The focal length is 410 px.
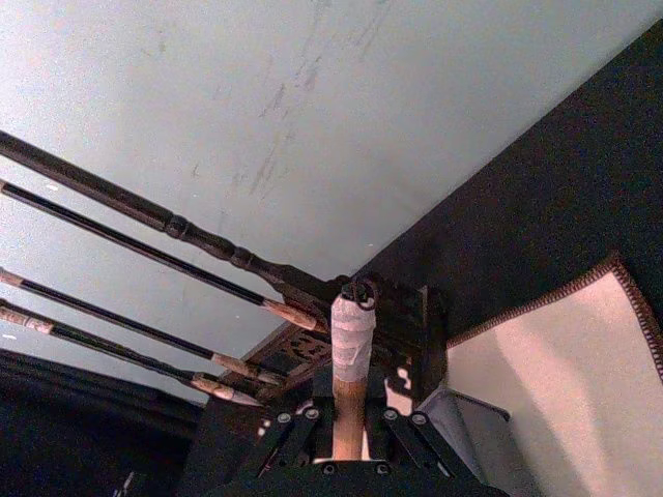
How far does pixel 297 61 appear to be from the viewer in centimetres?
31.5

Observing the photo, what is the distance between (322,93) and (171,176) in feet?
0.649

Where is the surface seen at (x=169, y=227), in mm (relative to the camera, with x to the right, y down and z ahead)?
(-90, -12, 229)

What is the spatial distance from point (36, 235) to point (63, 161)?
0.440 metres

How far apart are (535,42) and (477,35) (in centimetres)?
4.0

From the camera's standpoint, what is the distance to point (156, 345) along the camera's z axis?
0.809 m

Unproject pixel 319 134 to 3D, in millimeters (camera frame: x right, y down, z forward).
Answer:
(-8, -103, 365)

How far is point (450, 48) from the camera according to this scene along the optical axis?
0.953 ft

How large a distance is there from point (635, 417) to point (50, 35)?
45.9 cm

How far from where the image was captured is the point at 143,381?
3.305 ft

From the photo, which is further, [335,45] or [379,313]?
[335,45]

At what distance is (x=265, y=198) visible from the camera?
438 millimetres

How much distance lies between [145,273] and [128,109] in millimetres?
295

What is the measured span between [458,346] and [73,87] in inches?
15.52

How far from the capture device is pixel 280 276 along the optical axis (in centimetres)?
24.9

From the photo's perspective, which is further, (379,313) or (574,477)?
(379,313)

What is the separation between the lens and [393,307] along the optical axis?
0.957 feet

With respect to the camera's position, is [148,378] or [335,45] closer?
[335,45]

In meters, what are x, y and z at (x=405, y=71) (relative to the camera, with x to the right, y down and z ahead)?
(0.058, -0.135, 0.309)

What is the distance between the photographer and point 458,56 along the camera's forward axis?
294mm

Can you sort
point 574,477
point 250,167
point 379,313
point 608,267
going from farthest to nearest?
1. point 250,167
2. point 379,313
3. point 608,267
4. point 574,477

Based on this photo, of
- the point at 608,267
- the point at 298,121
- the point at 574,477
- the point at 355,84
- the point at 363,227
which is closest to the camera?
the point at 574,477

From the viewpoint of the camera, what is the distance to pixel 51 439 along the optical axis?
3.054ft
